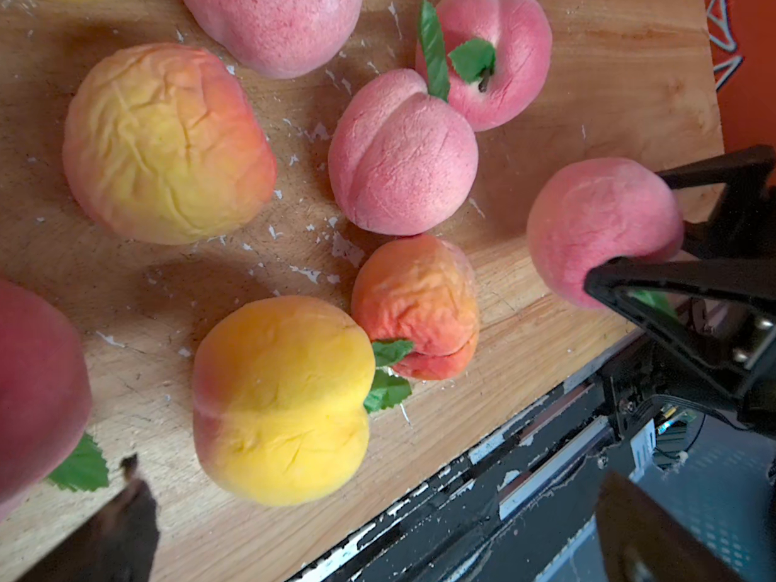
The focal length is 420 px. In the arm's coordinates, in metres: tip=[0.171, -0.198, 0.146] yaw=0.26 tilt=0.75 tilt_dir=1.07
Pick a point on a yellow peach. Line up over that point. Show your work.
Yellow peach: at (286, 361)
Going straight down, the gripper lands at: (267, 425)
Offset right in the image ~ 0.006 m
Offset up in the image ~ 0.019 m
Image right, in the arm's axes = (cos(yaw), sin(yaw)) = (cos(0.26), sin(0.26)) = (0.966, 0.257)
Image up, in the arm's axes = (-sin(yaw), cos(yaw)) = (-0.257, 0.966)
Move = offset right * image right + offset up * image up = 0.006 * (0.966, 0.257) + 0.019 * (-0.257, 0.966) = (0.001, 0.020) m
Target = tip + move = (0.171, -0.198) + (0.001, 0.020) = (0.172, -0.178) m
Length of the move = sqrt(0.001**2 + 0.020**2) = 0.02002 m
Lined up already (within 0.02 m)? 0.02002 >= 0.02, so no
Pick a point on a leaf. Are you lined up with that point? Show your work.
Leaf: at (80, 474)
Going straight down, the gripper lands at: (267, 425)
Offset right in the image ~ -0.055 m
Offset up in the image ~ -0.017 m
Image right, in the arm's axes = (cos(yaw), sin(yaw)) = (cos(0.26), sin(0.26)) = (0.966, 0.257)
Image up, in the arm's axes = (-sin(yaw), cos(yaw)) = (-0.257, 0.966)
Move = offset right * image right + offset up * image up = -0.055 * (0.966, 0.257) + (-0.017) * (-0.257, 0.966) = (-0.049, -0.031) m
Target = tip + move = (0.171, -0.198) + (-0.049, -0.031) = (0.122, -0.229) m
Length of the move = sqrt((-0.049)**2 + (-0.031)**2) = 0.058 m
Lined up (within 0.02 m)? 0.058 >= 0.02, so no
